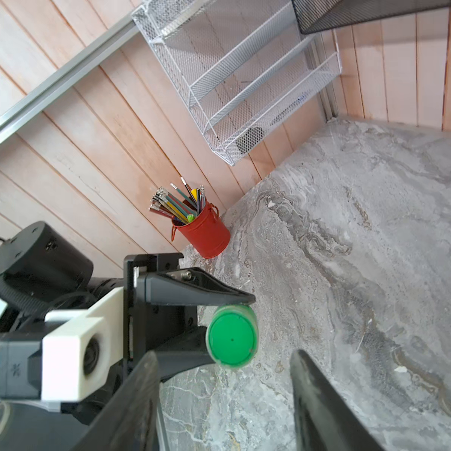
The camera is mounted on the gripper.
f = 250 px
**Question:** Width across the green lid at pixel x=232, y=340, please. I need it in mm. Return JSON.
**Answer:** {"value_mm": 34}

